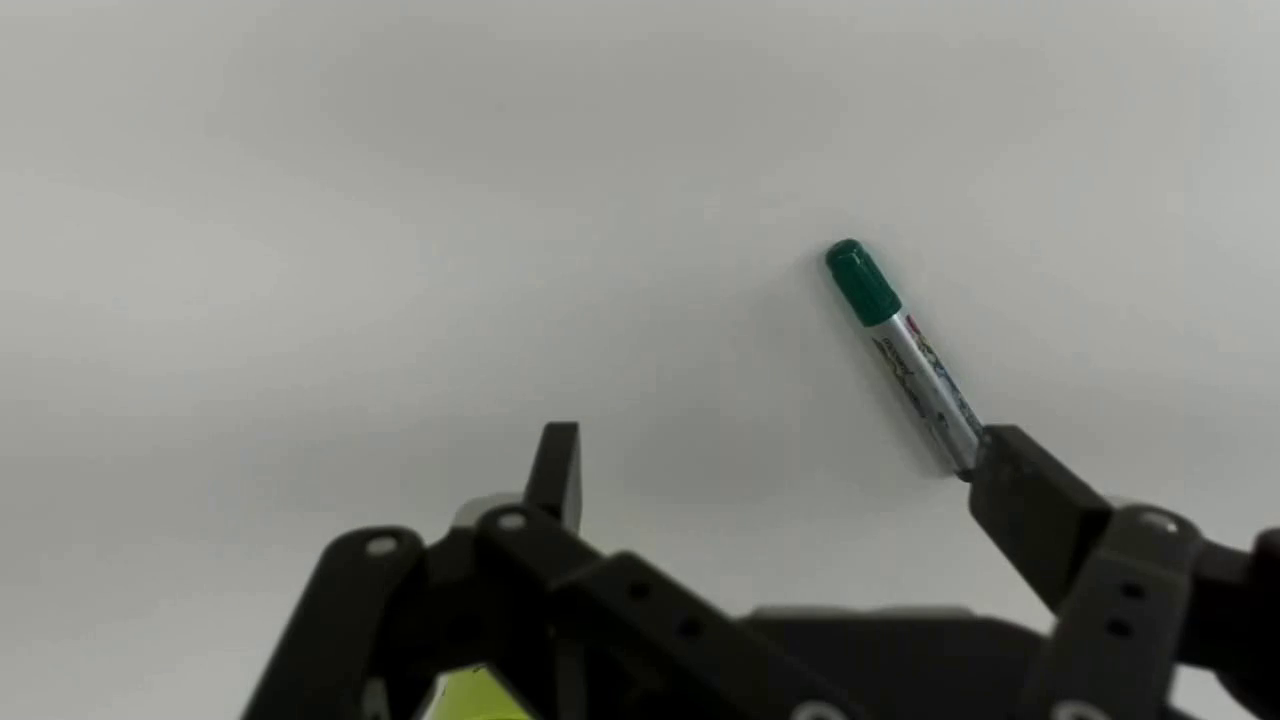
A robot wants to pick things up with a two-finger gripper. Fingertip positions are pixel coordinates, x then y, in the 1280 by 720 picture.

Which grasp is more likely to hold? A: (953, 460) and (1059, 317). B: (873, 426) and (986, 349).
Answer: B

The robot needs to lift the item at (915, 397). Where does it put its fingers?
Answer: [[843, 340], [924, 292]]

